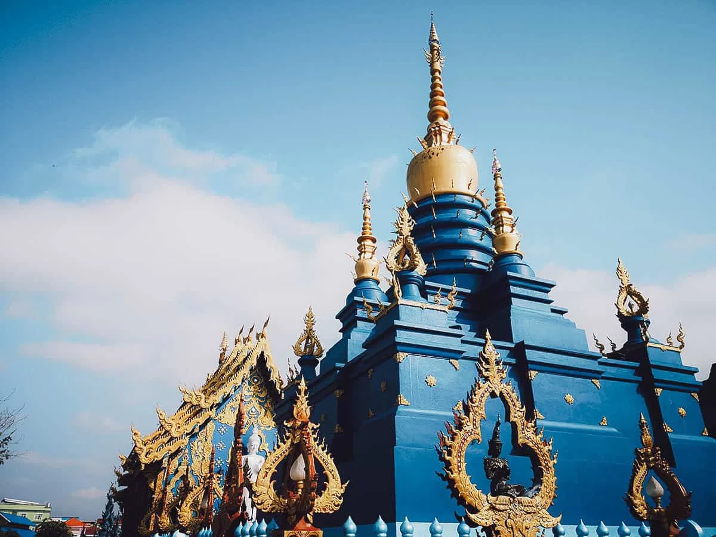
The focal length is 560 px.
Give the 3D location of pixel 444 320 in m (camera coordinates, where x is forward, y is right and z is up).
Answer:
(12.97, 2.02, -1.20)

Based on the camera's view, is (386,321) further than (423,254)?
No

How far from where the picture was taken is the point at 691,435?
13.5 m

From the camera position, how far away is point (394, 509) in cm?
949

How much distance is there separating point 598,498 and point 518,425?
23.8 feet

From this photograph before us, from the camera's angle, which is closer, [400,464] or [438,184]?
[400,464]

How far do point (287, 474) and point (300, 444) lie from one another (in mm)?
325

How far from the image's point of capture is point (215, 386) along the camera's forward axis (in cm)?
1691

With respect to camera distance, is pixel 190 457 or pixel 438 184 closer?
pixel 190 457

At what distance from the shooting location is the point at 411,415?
1052cm

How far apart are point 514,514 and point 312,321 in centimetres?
1281

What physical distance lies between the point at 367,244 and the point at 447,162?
430 cm

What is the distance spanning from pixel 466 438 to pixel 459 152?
1586 cm

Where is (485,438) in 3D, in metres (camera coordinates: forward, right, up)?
(10.95, 2.51, -3.33)

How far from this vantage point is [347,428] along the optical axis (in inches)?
528

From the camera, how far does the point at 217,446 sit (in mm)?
16094

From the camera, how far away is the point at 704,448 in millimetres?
13234

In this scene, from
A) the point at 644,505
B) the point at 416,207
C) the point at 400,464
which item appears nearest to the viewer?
the point at 644,505

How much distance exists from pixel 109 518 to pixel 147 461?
6787 millimetres

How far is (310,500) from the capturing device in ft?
16.7

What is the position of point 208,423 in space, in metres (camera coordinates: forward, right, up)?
(16.23, -4.35, -4.52)

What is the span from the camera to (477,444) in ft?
35.6

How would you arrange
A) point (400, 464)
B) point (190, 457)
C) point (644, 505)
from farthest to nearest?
1. point (190, 457)
2. point (400, 464)
3. point (644, 505)
